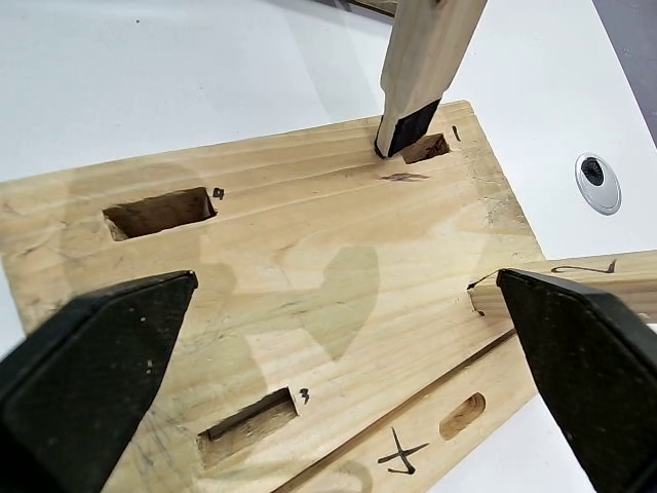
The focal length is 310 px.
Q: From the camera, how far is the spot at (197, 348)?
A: 12.0 cm.
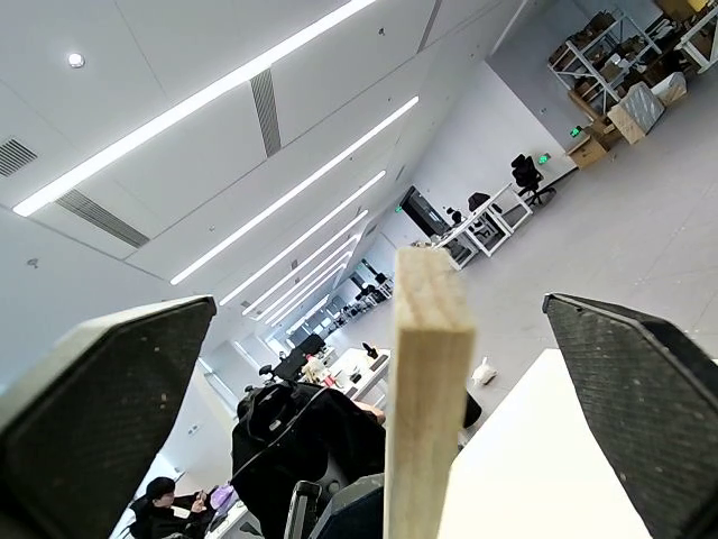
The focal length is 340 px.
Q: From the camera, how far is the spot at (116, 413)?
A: 6.8 cm.
